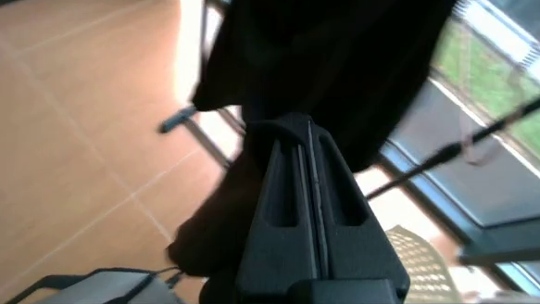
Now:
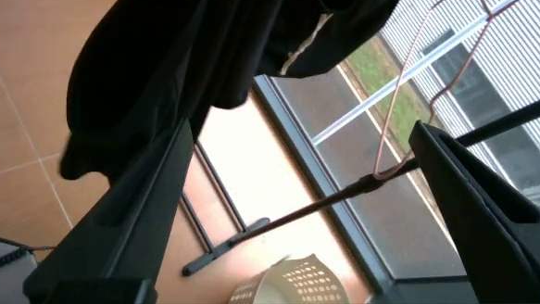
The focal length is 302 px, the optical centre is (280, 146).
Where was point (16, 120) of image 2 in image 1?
[107, 165]
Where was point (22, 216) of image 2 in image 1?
[138, 244]
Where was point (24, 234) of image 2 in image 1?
[144, 259]
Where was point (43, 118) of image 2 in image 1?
[127, 158]
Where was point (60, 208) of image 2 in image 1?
[164, 231]
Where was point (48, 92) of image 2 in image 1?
[123, 134]
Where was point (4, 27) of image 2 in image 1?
[74, 89]
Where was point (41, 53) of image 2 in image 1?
[107, 102]
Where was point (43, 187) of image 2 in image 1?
[145, 217]
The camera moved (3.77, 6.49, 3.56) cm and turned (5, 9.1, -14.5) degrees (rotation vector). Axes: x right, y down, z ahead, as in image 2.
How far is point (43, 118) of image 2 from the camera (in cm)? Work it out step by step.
Match in image 1: (127, 158)
Lens distortion: small
Without the rotation = (127, 158) rotated by (-5, -9.1, 14.5) degrees = (60, 138)
Parallax in y = 138 − 118 = 20 px
Pixels from centre = 138 − 146 = -8 px
Depth = (focal length × move down − pixels from centre × move ahead) / parallax = (302 × 6.49 − (-8) × 3.56) / 20 = (1959.98 − (-28.48)) / 20 = 1988.46 / 20 = 99.4 cm
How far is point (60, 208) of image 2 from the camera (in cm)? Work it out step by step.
Match in image 1: (164, 231)
Lens distortion: small
Without the rotation = (164, 231) rotated by (-5, -9.1, 14.5) degrees = (77, 226)
Parallax in y = 226 − 208 = 18 px
Pixels from centre = 226 − 146 = 80 px
Depth = (focal length × move down − pixels from centre × move ahead) / parallax = (302 × 6.49 − 80 × 3.56) / 18 = (1959.98 − 284.8) / 18 = 1675.18 / 18 = 93.1 cm
